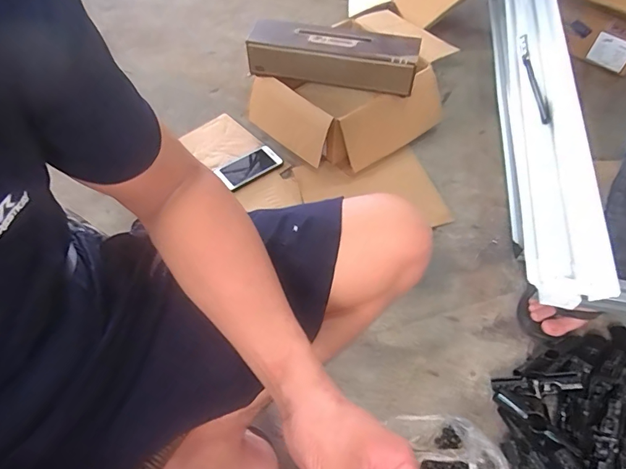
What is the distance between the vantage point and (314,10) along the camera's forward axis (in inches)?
62.89

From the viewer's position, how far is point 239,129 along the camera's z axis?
1.143m

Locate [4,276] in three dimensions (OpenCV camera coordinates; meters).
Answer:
(-0.212, 0.029, 0.294)

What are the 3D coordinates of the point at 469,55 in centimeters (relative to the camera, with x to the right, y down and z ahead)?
(46.1, -52.9, 126.4)

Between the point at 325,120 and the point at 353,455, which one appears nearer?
the point at 353,455

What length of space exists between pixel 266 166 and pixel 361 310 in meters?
0.631

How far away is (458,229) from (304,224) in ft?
1.825

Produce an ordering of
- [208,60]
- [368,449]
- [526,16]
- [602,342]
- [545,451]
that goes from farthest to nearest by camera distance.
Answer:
[208,60], [526,16], [602,342], [545,451], [368,449]

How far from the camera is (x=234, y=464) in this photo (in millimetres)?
570

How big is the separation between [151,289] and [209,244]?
0.128 meters

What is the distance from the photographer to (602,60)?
132.5cm

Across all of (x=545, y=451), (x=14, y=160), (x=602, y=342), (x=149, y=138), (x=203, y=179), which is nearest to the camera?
(x=14, y=160)

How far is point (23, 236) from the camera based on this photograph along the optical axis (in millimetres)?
300

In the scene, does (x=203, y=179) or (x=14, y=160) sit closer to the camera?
(x=14, y=160)

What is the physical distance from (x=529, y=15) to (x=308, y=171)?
2.601 ft

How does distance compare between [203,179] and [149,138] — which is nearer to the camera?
[149,138]

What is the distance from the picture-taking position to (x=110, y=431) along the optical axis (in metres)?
0.419

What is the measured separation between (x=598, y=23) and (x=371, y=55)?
0.787 meters

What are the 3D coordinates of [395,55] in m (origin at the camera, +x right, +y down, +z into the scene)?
(0.183, -0.398, 0.954)

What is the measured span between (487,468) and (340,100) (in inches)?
31.39

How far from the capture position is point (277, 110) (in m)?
1.112

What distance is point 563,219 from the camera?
73.7 cm

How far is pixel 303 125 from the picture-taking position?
1055 mm
